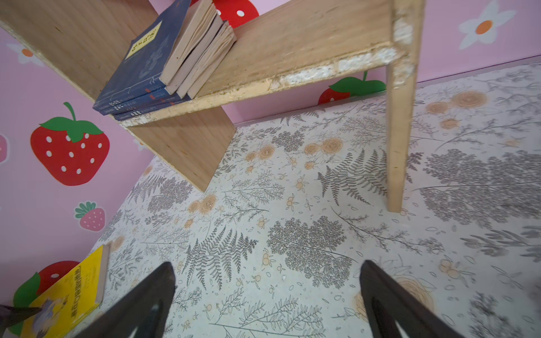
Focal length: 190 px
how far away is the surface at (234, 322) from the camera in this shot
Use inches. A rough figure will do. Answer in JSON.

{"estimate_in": 10}

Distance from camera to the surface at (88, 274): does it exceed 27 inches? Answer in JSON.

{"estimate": false}

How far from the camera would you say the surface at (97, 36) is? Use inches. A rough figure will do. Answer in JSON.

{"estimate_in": 11}

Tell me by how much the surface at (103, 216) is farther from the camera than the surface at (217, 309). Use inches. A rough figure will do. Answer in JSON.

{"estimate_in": 13}

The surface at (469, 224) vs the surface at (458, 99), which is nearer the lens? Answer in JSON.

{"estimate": "surface at (469, 224)"}

